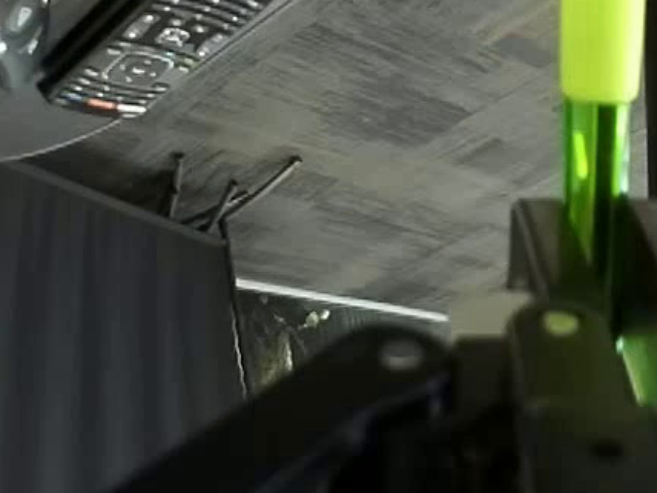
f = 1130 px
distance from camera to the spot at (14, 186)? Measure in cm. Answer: It's about 257.0 cm away.
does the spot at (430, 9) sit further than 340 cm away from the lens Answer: no
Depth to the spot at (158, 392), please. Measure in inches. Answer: Approximately 102.2 in.
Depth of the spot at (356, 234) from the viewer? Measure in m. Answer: Roughly 3.407 m from the viewpoint.
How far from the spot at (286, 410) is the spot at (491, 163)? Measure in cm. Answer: Somewhere around 302.4 cm.
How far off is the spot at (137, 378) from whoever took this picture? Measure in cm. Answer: The spot at (137, 378) sits about 257.5 cm away.
